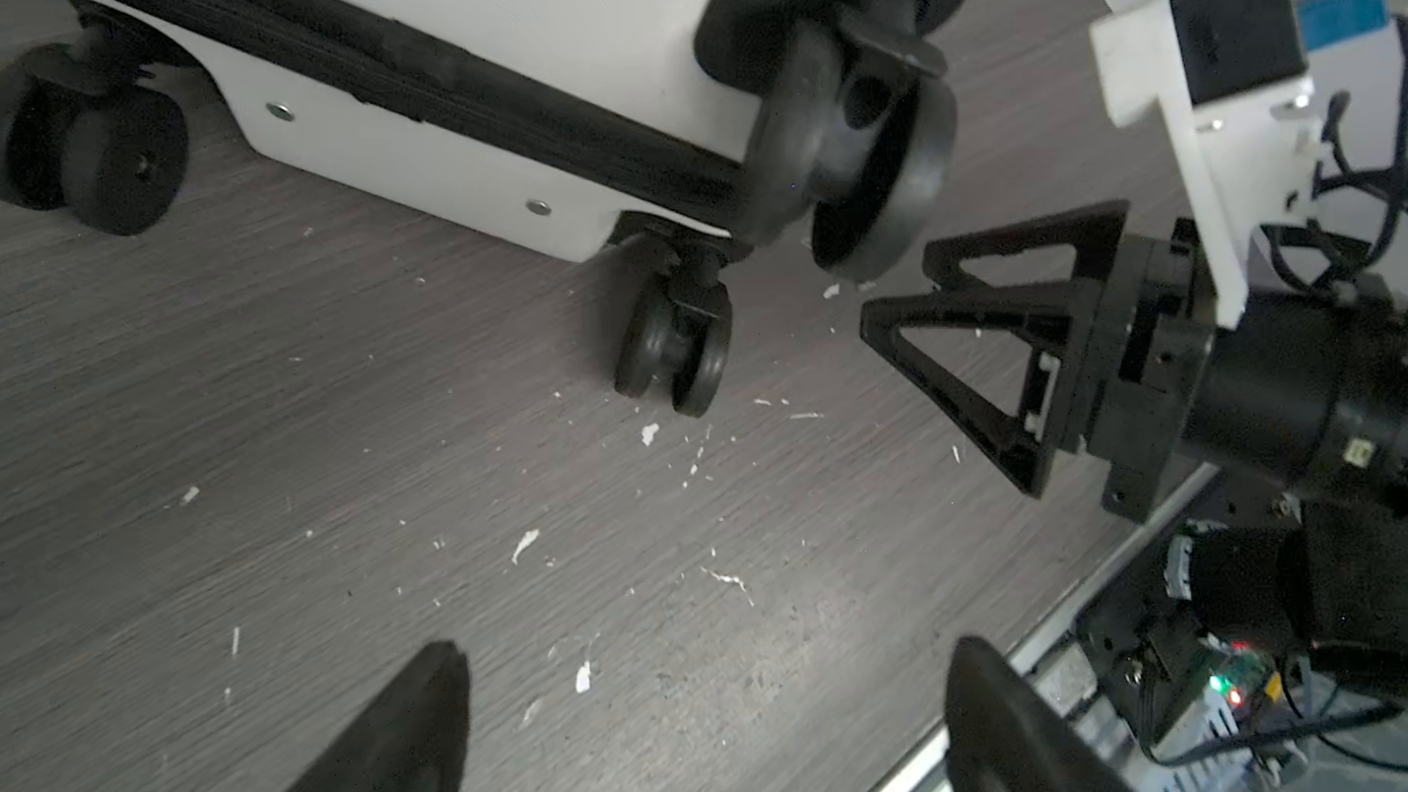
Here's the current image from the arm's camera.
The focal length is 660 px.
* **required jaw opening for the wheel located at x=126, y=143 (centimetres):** 4.7
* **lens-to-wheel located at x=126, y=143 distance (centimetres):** 25.4
